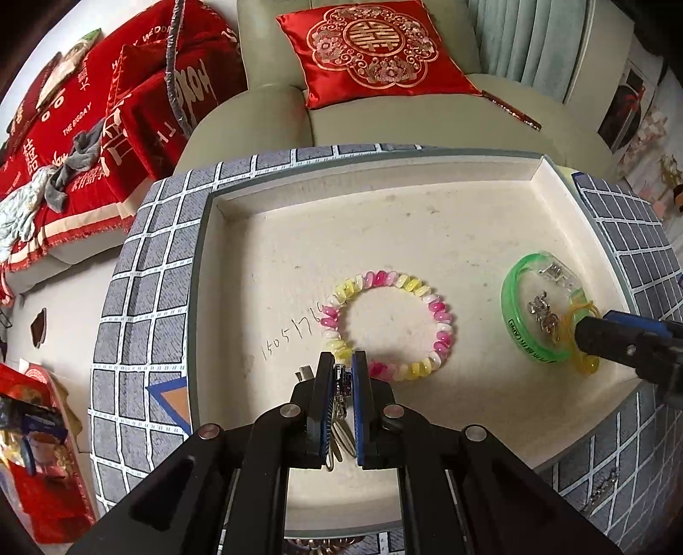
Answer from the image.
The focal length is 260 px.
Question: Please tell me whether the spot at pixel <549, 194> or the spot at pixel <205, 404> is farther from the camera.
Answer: the spot at pixel <549, 194>

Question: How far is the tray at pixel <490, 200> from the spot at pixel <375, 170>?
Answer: 9.9 centimetres

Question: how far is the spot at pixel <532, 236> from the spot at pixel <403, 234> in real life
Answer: 11.0 centimetres

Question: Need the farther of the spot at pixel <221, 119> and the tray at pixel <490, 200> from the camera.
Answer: the spot at pixel <221, 119>

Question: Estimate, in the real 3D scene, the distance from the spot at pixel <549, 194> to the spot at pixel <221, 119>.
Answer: 51.9 centimetres

